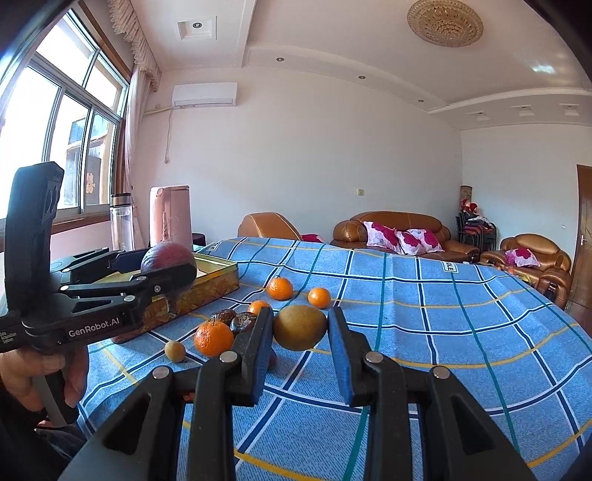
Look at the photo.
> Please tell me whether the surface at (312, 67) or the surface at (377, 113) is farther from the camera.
The surface at (377, 113).
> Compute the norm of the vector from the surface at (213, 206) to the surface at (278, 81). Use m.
1.84 m.
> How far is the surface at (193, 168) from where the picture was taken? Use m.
2.32 m.
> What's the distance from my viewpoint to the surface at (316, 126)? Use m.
2.61 m.
